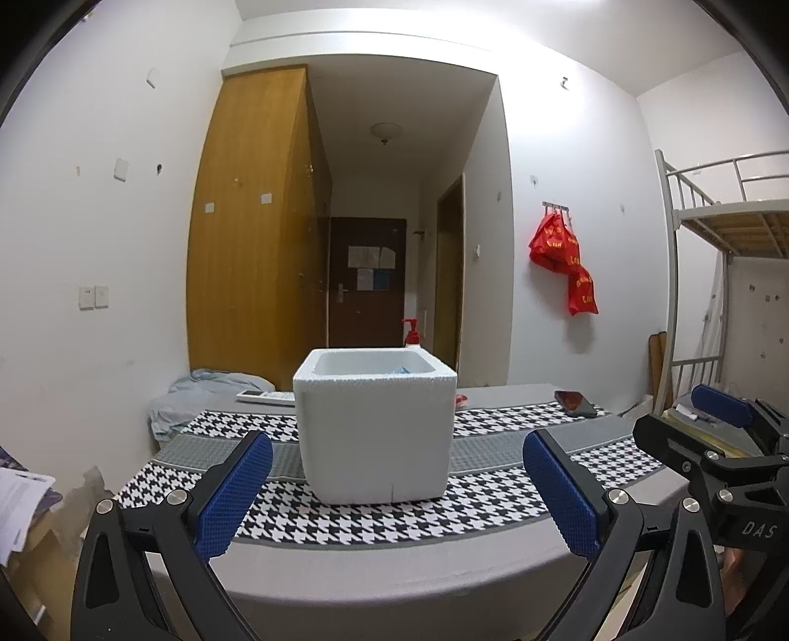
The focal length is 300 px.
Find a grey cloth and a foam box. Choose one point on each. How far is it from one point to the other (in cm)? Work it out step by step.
Grey cloth: pixel (190, 395), depth ~ 124.4 cm
Foam box: pixel (374, 428), depth ~ 31.4 cm
Offset in the image plane ~ 101.5 cm
Depth offset = 124.4 - 31.4 = 93.0 cm
Distance = sqrt(offset in the image plane**2 + depth offset**2) = sqrt(101.5**2 + 93.0**2) = 137.7 cm
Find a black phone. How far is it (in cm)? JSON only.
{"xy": [573, 404], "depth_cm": 63.3}
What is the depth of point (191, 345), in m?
1.50
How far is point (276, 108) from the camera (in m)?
1.33
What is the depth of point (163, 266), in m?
1.18
